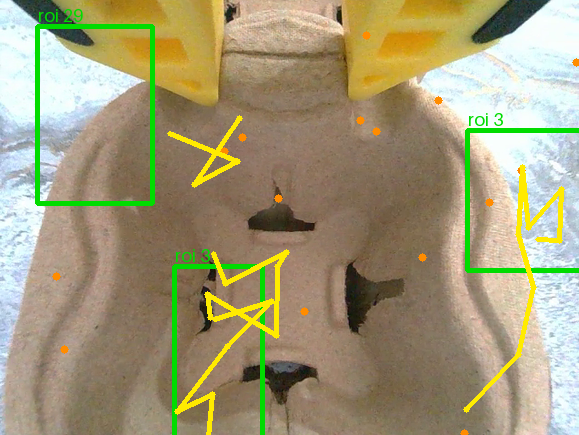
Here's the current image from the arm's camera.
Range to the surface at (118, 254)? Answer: around 7.8 cm
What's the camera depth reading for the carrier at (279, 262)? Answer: around 13.1 cm
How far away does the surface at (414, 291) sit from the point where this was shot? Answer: around 8.8 cm
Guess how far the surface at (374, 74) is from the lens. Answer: around 7.6 cm
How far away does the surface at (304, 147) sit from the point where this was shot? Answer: around 9.5 cm
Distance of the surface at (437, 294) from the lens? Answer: around 7.9 cm
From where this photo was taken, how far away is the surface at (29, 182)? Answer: around 15.8 cm
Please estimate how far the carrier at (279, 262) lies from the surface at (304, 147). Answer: around 5.1 cm
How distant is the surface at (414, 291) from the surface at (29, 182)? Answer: around 16.8 cm
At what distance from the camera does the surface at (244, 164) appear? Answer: around 10.1 cm
